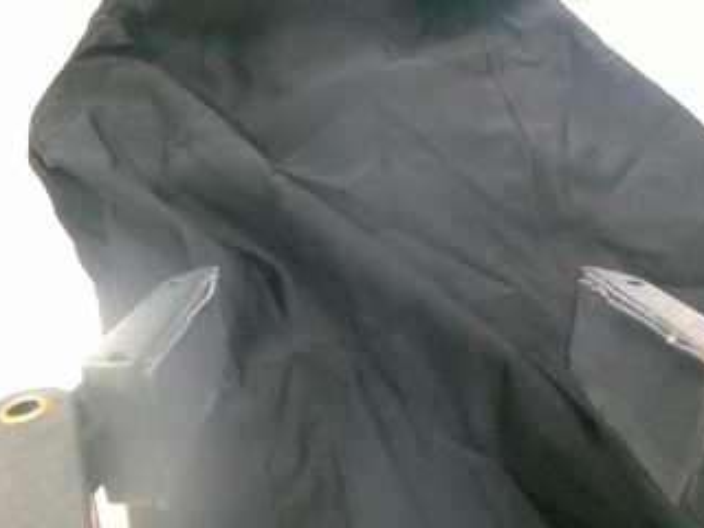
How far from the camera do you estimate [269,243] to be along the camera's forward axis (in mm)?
166

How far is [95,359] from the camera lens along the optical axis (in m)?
0.066

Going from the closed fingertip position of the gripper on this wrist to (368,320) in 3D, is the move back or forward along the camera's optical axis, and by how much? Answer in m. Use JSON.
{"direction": "forward", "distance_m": 0.032}

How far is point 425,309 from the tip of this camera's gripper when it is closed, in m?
0.029

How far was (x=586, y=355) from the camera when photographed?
90mm

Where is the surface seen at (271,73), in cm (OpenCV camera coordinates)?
(-3.5, -8.4, 21.0)

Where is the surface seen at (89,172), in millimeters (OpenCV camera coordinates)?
(-101, -35, 182)

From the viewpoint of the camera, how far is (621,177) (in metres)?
0.166

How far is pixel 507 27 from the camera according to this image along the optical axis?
0.686 ft

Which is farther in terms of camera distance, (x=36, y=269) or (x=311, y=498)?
(x=36, y=269)

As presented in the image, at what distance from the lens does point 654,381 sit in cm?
7.4

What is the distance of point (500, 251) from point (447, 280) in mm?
22

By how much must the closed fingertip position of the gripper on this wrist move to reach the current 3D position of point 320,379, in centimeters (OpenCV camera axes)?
(-1.8, 2.4, 2.1)

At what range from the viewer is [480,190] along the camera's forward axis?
17.0 centimetres

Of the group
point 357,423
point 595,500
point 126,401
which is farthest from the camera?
point 357,423

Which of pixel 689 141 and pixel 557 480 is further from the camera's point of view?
pixel 689 141

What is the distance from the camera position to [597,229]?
154mm

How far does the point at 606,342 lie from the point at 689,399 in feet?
0.062

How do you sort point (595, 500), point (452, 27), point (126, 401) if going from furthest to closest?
point (452, 27), point (595, 500), point (126, 401)

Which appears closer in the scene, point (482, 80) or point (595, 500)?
point (595, 500)

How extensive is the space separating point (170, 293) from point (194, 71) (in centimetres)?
16.1

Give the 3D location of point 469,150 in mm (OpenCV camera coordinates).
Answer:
(44, -43, 180)

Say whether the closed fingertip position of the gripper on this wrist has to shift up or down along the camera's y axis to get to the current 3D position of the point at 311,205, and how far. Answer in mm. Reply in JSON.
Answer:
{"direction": "up", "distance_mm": 29}

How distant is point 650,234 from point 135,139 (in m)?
0.191

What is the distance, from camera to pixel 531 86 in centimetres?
19.4

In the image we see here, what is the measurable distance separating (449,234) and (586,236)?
0.043 meters

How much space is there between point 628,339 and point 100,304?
0.497 ft
